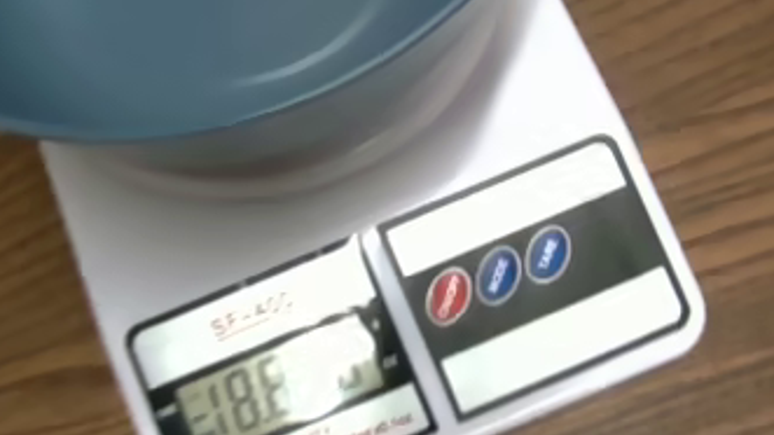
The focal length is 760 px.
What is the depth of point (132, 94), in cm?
19.3
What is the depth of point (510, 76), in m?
0.208
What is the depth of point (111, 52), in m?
0.197
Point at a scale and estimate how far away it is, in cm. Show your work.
Location: (363, 319)
Edges: (111, 356), (631, 140)
Apparent size = sqrt((631 - 111)^2 + (356 - 140)^2) = 563 px
Actual size: about 15.1 cm
Depth = focal length * actual size / apparent size = 760 * 15.1 / 563 = 20.4 cm
